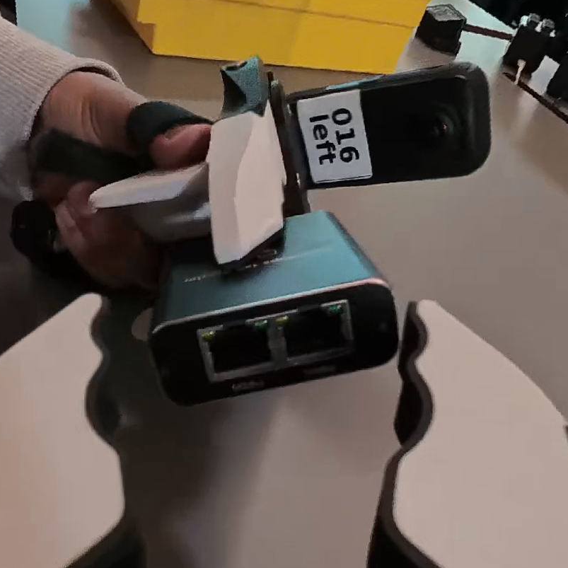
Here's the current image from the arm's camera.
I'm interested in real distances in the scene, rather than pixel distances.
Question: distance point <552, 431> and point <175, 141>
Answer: 0.14 m.

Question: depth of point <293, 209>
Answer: 0.23 m.

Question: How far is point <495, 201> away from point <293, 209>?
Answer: 0.28 m.

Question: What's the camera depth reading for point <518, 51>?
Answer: 0.80 m.

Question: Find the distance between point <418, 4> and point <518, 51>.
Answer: 0.29 m.

